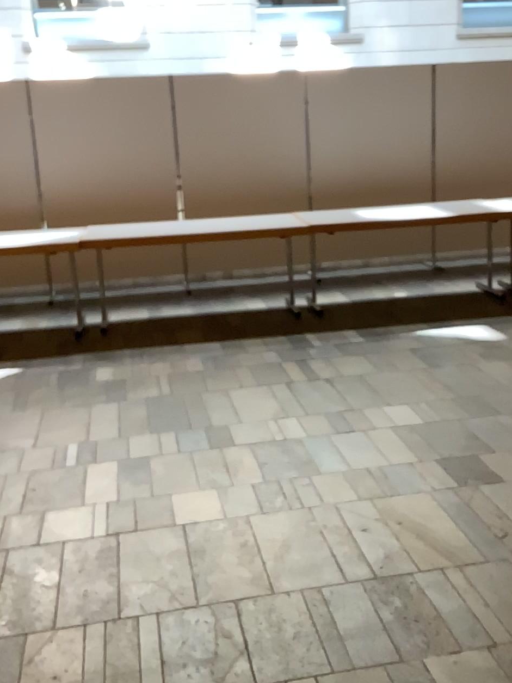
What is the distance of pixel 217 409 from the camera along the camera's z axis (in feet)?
15.6

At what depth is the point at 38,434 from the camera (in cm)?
455

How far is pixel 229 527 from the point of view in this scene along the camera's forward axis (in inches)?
134

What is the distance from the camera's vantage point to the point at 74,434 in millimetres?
4525

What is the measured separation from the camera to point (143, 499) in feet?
12.2

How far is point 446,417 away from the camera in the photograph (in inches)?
173

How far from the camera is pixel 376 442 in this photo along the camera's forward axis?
4168mm

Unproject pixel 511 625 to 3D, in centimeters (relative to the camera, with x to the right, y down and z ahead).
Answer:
(77, 86, 266)

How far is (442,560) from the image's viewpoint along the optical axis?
306 centimetres

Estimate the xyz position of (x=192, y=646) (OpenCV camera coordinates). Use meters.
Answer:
(-0.19, 0.91, 2.66)

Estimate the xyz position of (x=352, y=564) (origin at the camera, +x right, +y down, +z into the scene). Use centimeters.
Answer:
(34, 78, 308)

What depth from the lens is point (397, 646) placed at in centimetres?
260
